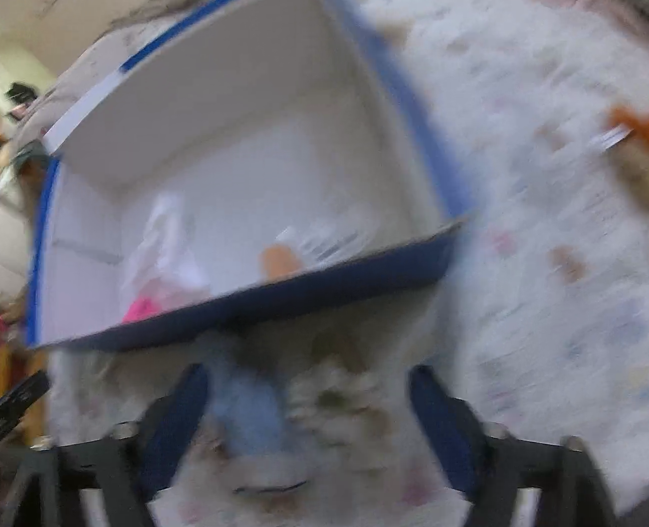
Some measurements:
Query: Camera-to-beige scrunchie at (336,397) range? Answer in cm.
Result: 16.2 centimeters
Query: Which of pixel (499,320) and pixel (252,40) is the camera farther from?
Result: pixel (252,40)
Query: What is the true 3D distance from the beige scrunchie at (336,397) to pixel (499,320)? Answer in cm.
Result: 10.7 centimeters
Query: Is pixel (250,486) more distant from the camera than 7 centimeters?
Result: yep
Query: Where along the depth axis is pixel (157,77), counting from the camera? Answer in cm.
Result: 21.4 centimeters
Query: I want to know how far pixel (563,315) is from the camera. Answer in cm.
Result: 14.6 centimeters
Query: Say how far pixel (157,77) is from pixel (259,127). Answer in cm.
Result: 11.8 centimeters
Query: what is distance of pixel (259,127) to the camera
Answer in cm.
Result: 28.5 centimeters
